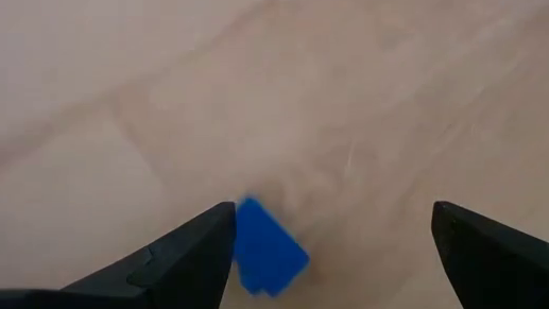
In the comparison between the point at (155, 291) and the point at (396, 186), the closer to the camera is the point at (155, 291).
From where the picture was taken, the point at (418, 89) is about 0.17 meters away.
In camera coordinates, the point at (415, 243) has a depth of 0.16 meters.
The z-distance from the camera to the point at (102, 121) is 0.15 meters.
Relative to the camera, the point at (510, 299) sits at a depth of 0.07 meters.
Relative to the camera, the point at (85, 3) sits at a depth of 0.15 meters.
